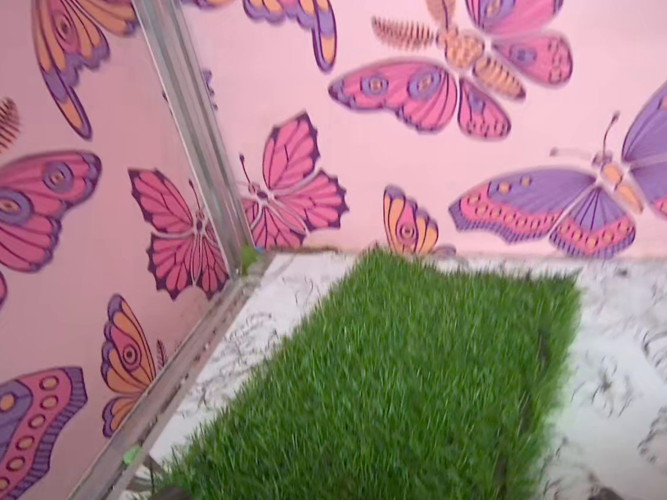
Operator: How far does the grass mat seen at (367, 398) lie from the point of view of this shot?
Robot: 29.0 cm
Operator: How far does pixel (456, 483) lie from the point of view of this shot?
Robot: 22.9 cm
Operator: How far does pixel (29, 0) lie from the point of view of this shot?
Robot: 37.3 cm
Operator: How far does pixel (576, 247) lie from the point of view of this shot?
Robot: 44.3 cm
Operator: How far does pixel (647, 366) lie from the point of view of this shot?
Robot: 29.7 cm
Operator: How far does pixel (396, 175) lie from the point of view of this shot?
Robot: 46.2 cm
